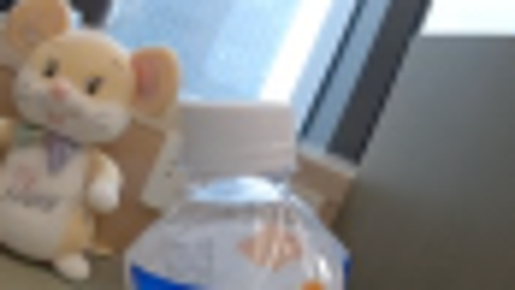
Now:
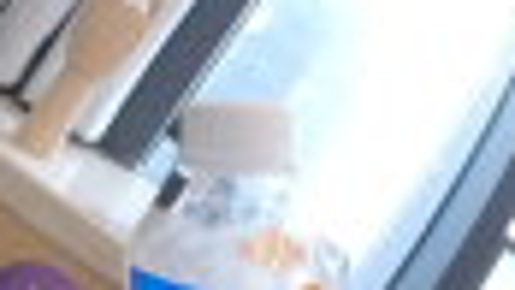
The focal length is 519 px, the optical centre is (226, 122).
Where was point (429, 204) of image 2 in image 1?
[338, 25]
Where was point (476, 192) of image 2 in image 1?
[378, 3]
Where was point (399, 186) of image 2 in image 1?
[303, 10]
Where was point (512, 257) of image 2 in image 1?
hidden
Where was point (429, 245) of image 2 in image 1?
[342, 61]
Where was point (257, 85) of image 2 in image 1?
out of view
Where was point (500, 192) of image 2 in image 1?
out of view
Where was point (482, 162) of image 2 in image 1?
out of view
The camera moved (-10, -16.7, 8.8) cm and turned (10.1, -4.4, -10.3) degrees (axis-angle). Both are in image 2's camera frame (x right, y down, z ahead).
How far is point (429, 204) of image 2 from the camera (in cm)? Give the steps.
Match in image 1: (338, 25)
Lens distortion: too large to triangulate
Depth: about 123.6 cm
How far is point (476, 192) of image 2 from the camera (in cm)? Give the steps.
Match in image 1: (378, 3)
Lens distortion: too large to triangulate
Depth: about 113.1 cm
